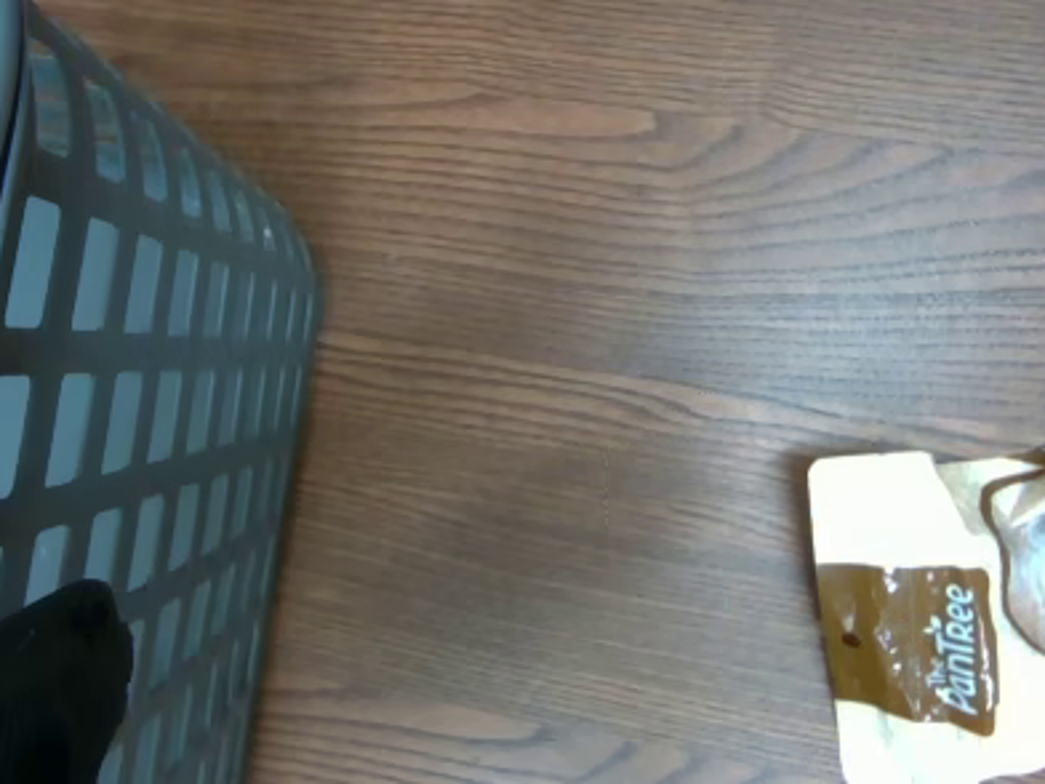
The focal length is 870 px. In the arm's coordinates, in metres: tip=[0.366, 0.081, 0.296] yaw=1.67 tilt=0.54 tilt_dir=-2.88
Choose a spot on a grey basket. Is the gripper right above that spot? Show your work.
Grey basket: pixel (9, 300)
Going straight down, the gripper lands at: (615, 453)
Gap right in the picture ≈ -0.111 m
Gap up in the picture ≈ 0.044 m
Picture right, in the arm's axes = (cos(yaw), sin(yaw)) = (cos(1.67), sin(1.67)) = (-0.099, 0.995)
Picture up, in the arm's axes = (-sin(yaw), cos(yaw)) = (-0.995, -0.099)
Move = gap right × picture right + gap up × picture up = -0.111 × (-0.099, 0.995) + 0.044 × (-0.995, -0.099) = (-0.033, -0.115) m
Goal = tip + move = (0.366, 0.081) + (-0.033, -0.115) = (0.333, -0.034) m
Distance to move = √((-0.033)² + (-0.115)²) = 0.120 m
Lined up (within 0.02 m)? 0.120 ≥ 0.02, so no
